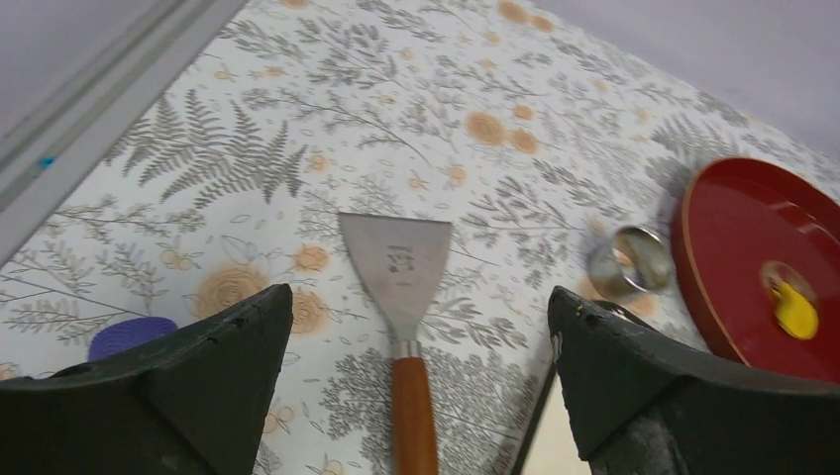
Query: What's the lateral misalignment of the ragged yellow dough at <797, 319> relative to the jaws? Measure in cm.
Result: right by 35.8 cm
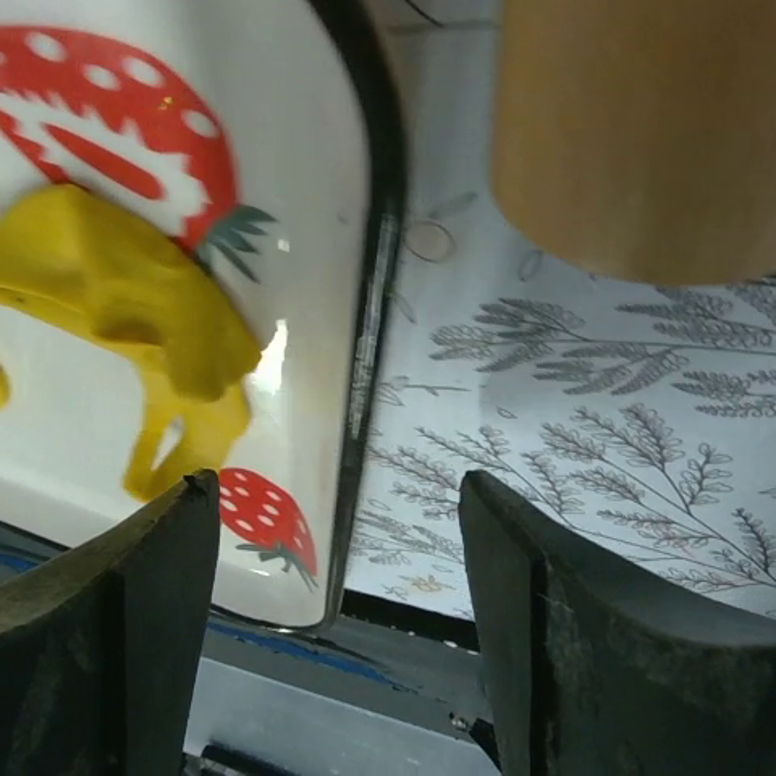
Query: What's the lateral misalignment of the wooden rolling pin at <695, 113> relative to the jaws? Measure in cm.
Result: right by 3.1 cm
